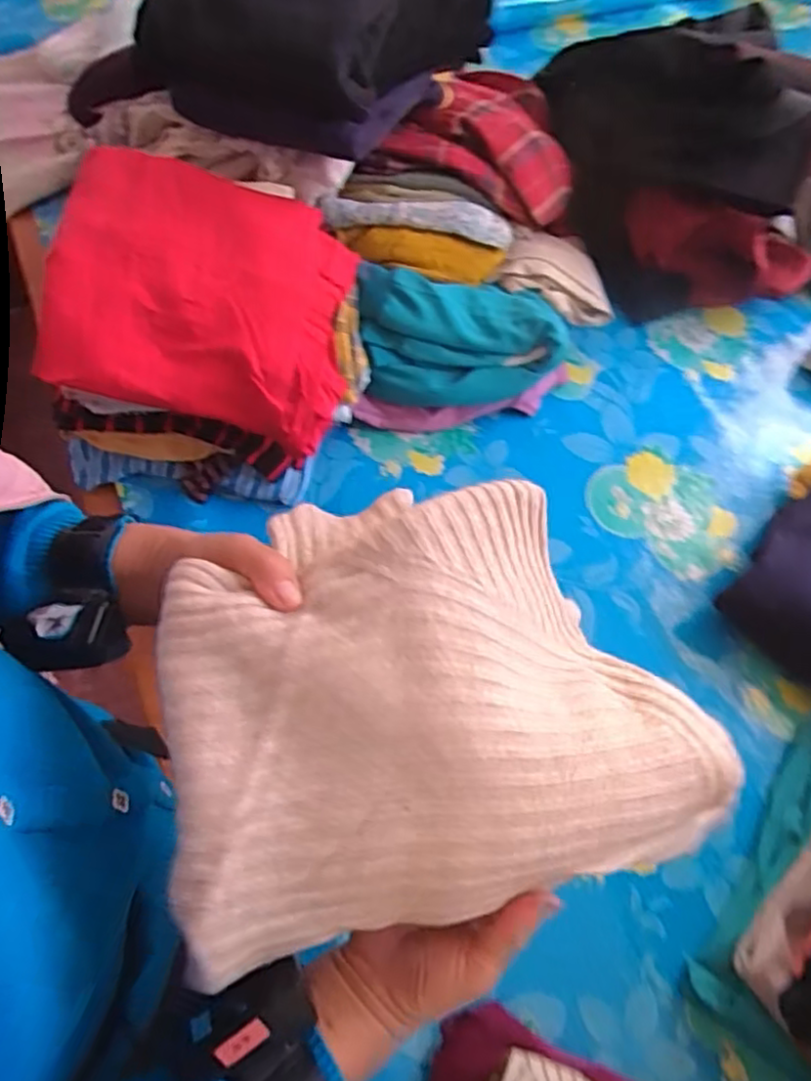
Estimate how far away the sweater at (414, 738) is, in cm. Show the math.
Edge pixels: (168, 894), (730, 738)
Real size ≈ 30.9 cm
Apparent size = √((730 - 168)² + (894 - 738)²) = 583 px
Focal length ≈ 680 px
Depth = focal length · real size / apparent size = 680 · 30.9 / 583 = 36.0 cm
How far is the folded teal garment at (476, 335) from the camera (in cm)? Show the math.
Edge pixels: (358, 319), (569, 350)
Real size ≈ 27.9 cm
Apparent size = √((569 - 358)² + (350 - 319)²) = 213 px
Depth = focal length · real size / apparent size = 680 · 27.9 / 213 = 89.1 cm
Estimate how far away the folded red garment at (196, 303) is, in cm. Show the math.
Edge pixels: (41, 296), (347, 392)
Real size ≈ 35.6 cm
Apparent size = √((347 - 41)² + (392 - 296)²) = 321 px
Depth = focal length · real size / apparent size = 680 · 35.6 / 321 = 75.4 cm
